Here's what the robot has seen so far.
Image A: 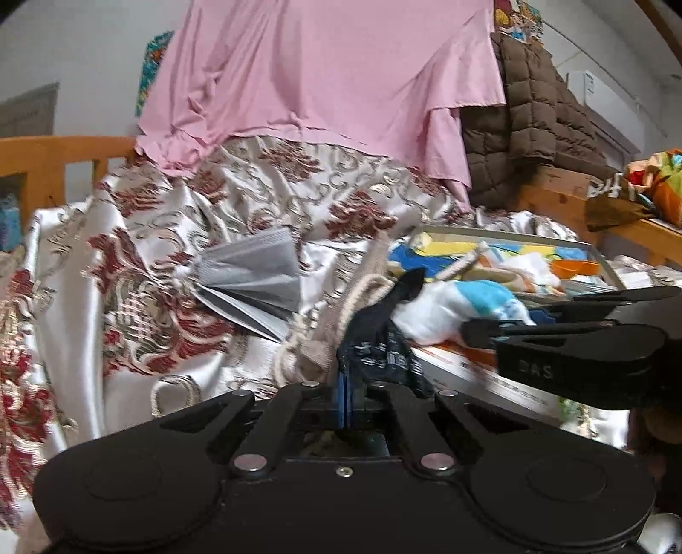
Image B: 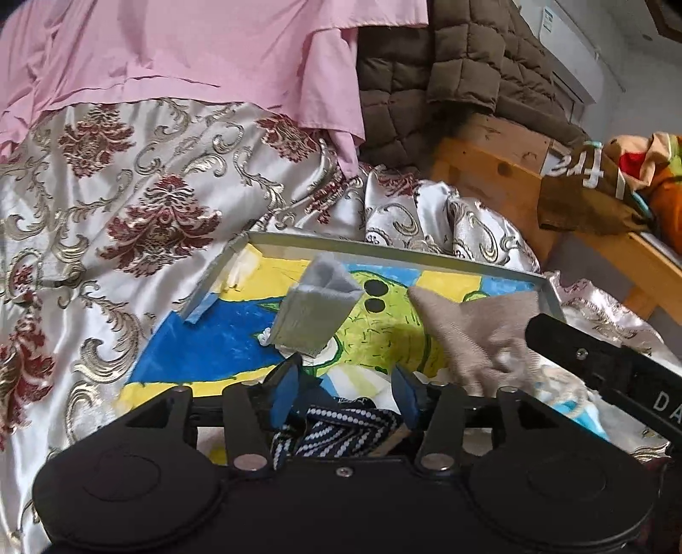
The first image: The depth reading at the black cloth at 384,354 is 177 mm.
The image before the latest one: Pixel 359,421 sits 103 mm from the camera.
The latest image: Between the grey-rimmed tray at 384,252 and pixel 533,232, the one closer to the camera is the grey-rimmed tray at 384,252.
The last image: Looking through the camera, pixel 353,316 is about 304 mm away.
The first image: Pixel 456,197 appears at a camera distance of 830 mm.
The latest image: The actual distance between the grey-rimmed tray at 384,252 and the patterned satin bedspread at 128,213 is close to 315 mm.
